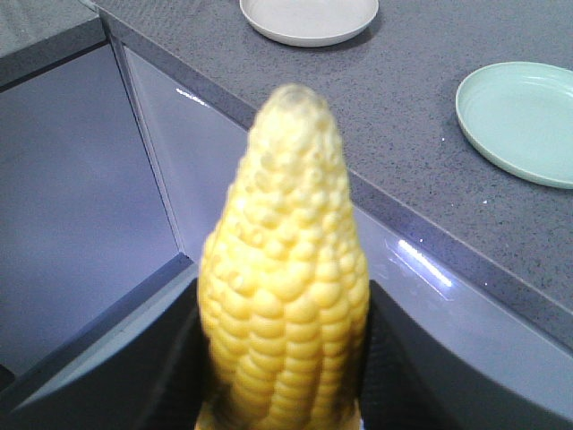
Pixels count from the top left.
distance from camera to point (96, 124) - 784 mm
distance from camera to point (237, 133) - 609 mm
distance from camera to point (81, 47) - 672 mm
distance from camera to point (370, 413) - 98 mm
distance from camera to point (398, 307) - 101 mm
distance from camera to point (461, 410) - 64 mm
